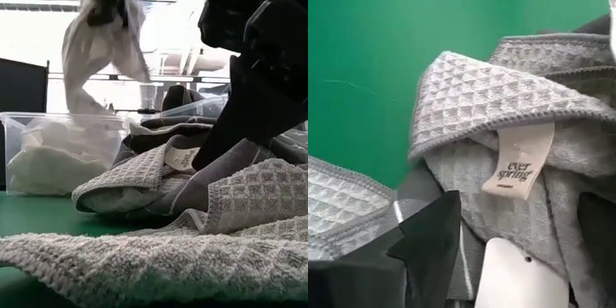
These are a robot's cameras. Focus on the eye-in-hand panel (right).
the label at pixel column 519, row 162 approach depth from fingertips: 0.006 m
